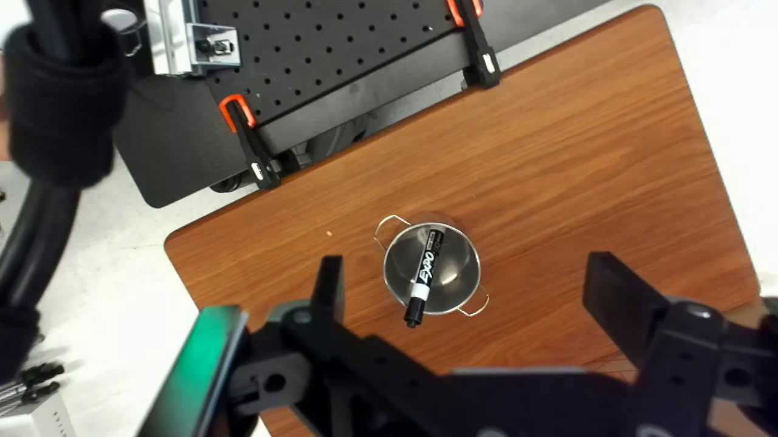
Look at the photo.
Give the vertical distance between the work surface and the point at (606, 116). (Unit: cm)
~0.0 cm
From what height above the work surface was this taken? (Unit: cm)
~49.1 cm
